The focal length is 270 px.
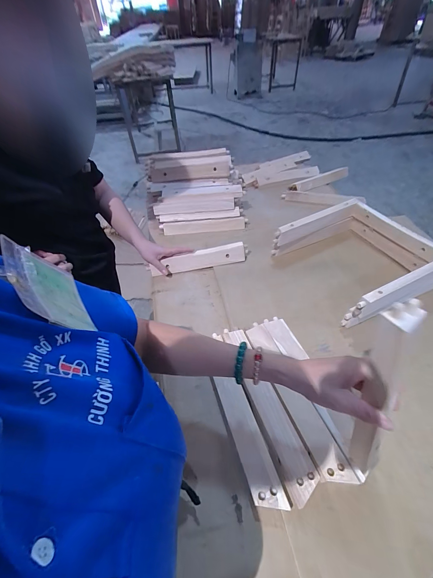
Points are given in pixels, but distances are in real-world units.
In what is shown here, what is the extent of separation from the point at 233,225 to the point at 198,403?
53.1 cm

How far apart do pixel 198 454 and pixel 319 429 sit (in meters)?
0.192

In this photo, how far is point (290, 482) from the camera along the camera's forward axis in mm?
377

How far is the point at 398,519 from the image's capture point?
14.18 inches

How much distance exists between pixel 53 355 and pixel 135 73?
2565 millimetres

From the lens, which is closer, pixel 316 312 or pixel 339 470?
pixel 339 470

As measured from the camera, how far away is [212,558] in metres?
0.342

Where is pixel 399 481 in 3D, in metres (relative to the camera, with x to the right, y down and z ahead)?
(0.266, 0.279, 0.388)

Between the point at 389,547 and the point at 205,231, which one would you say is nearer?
the point at 389,547

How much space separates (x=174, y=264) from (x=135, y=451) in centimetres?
52.8

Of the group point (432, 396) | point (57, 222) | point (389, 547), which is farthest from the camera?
point (57, 222)

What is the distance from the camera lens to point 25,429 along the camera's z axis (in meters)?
0.148

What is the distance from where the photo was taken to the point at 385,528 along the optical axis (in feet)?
1.168

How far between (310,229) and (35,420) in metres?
0.701

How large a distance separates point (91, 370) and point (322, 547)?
0.385 m

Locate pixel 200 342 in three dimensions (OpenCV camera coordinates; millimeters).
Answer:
(-22, 73, 364)

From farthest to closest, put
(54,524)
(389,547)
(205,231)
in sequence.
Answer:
(205,231) > (389,547) > (54,524)

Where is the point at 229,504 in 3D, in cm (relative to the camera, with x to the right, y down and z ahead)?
(1.8, 30.4, 37.8)

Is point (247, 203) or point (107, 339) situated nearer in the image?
point (107, 339)

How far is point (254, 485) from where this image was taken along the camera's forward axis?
37.3cm

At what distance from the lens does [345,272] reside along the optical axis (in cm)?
66.8

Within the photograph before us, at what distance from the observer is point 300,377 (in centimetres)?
32.3

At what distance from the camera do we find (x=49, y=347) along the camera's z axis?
0.645ft
